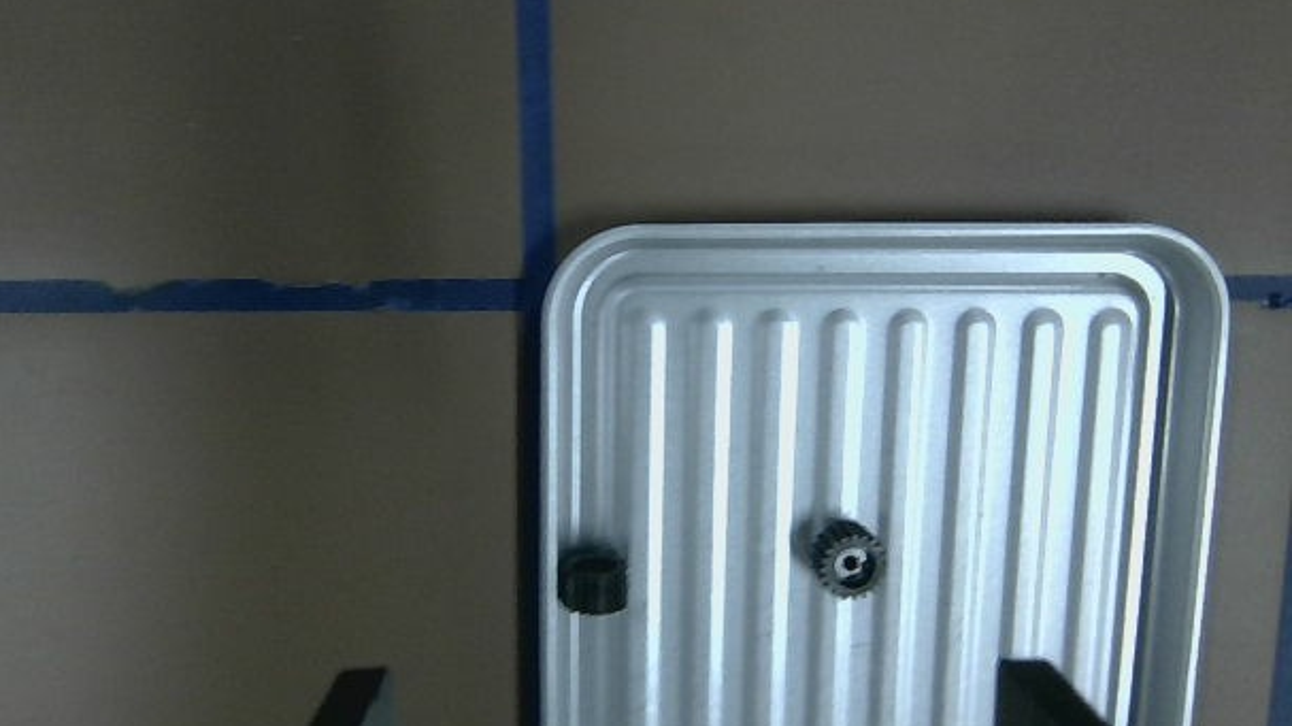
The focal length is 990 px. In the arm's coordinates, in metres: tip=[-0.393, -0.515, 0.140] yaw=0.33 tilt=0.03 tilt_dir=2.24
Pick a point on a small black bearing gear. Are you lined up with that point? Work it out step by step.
Small black bearing gear: at (846, 554)
Where the gripper would land: (659, 476)
Offset right in the picture: about 0.055 m
Offset up in the picture: about -0.024 m
Picture right, in the arm's axes = (cos(yaw), sin(yaw)) = (cos(0.33), sin(0.33)) = (0.946, 0.324)
Picture up, in the arm's axes = (-sin(yaw), cos(yaw)) = (-0.324, 0.946)
Move = offset right * picture right + offset up * picture up = 0.055 * (0.946, 0.324) + (-0.024) * (-0.324, 0.946) = (0.060, -0.005) m
Target = tip + move = (-0.393, -0.515) + (0.060, -0.005) = (-0.333, -0.520) m
Length of the move = sqrt(0.060^2 + (-0.005)^2) = 0.060 m
Lined up (within 0.02 m)? 0.060 >= 0.02, so no
